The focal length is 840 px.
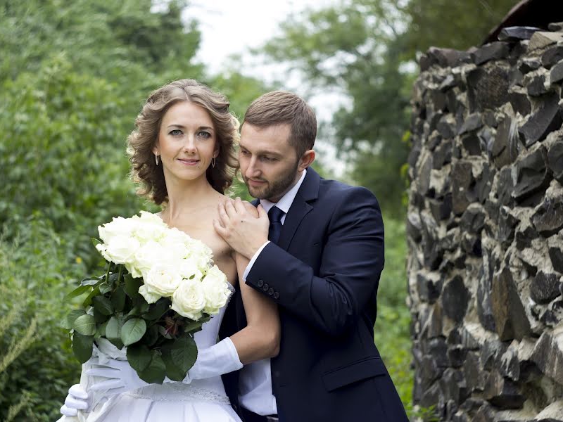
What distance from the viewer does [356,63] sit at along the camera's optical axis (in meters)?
26.7

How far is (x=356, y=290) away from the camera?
9.29 ft

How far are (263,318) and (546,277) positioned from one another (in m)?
1.28

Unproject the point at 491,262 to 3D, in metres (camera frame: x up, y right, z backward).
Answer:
(-0.26, 1.07, -4.28)

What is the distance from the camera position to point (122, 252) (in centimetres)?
268

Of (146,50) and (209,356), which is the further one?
(146,50)

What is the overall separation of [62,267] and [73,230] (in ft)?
2.83

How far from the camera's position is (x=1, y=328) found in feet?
15.4

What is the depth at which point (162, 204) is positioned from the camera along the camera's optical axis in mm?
3639

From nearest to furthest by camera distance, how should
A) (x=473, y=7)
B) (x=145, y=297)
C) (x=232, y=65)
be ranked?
(x=145, y=297) < (x=473, y=7) < (x=232, y=65)

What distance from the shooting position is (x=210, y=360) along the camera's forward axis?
286 cm

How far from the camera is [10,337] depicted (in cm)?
495

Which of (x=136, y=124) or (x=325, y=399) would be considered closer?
(x=325, y=399)

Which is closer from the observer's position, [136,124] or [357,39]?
[136,124]

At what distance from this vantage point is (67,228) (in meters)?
7.28

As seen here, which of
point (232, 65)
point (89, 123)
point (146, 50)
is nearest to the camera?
point (89, 123)

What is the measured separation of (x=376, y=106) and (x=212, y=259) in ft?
67.0

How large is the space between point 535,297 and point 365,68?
22545 mm

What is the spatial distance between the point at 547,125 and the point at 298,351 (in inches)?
57.6

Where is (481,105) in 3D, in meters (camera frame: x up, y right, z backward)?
(0.58, 1.09, -4.59)

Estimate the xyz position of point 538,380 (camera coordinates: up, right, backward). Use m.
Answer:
(-0.74, 1.12, -3.68)

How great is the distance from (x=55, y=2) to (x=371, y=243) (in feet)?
30.0

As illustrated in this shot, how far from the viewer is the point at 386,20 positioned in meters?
23.0
